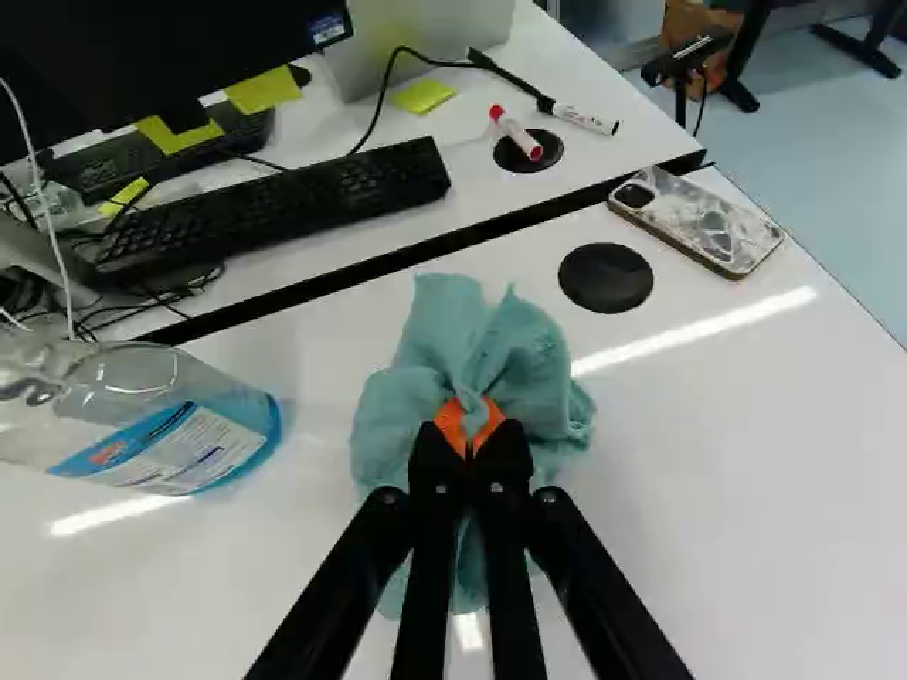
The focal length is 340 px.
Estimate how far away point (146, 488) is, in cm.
24.3
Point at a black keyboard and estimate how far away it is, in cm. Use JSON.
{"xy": [285, 206], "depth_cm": 40.6}
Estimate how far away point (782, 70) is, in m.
1.70
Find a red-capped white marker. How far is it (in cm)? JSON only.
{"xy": [517, 131], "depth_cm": 43.0}
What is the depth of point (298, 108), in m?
0.57
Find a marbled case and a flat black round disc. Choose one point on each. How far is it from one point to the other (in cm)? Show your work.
Marbled case: at (709, 228), depth ≈ 34.0 cm
Flat black round disc: at (605, 278), depth ≈ 33.8 cm
Difference across the image ≈ 11.9 cm
Depth difference = 34.0 - 33.8 = 0.2 cm
Distance = sqrt(difference across the image^2 + depth difference^2) = sqrt(11.9^2 + 0.2^2) = 11.9 cm
